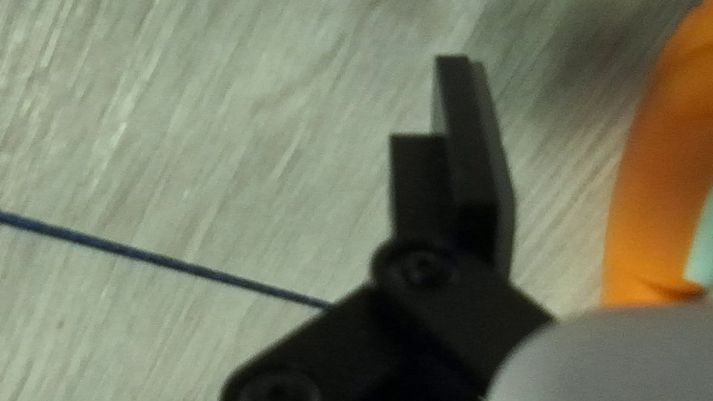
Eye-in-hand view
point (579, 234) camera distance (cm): 18.5
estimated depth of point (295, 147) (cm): 16.3
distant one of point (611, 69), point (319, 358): point (611, 69)
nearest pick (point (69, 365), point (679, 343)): point (679, 343)
